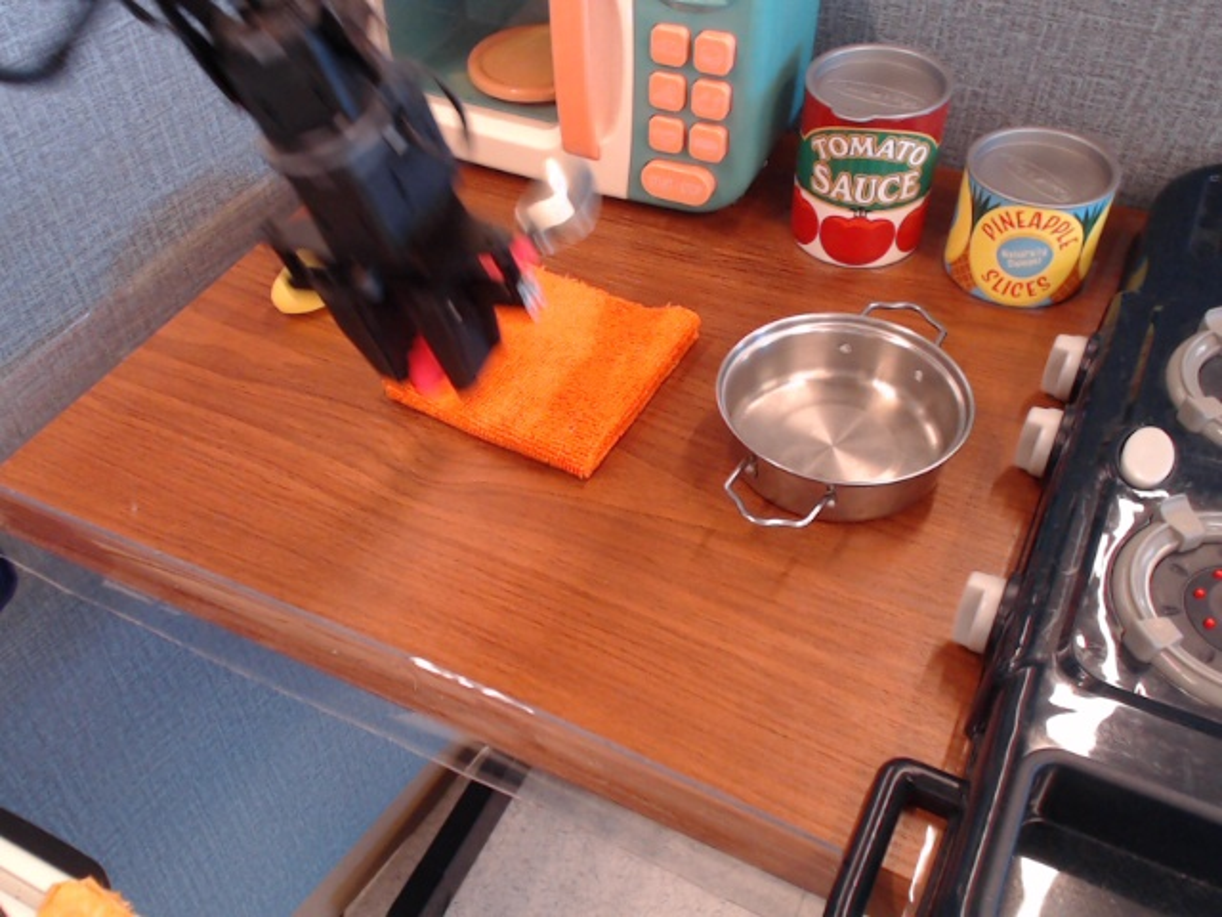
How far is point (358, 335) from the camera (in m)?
0.41
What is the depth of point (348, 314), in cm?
40.6
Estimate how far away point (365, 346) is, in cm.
42.0
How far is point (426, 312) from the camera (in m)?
0.39
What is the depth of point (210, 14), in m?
0.34
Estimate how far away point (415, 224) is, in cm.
38.1
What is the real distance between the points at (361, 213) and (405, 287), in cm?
4.1
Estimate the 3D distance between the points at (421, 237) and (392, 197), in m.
0.02
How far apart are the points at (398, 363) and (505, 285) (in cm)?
7.3
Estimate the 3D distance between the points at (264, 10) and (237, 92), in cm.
2.5
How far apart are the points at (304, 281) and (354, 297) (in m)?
0.03
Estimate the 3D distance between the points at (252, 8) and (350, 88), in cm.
3.6
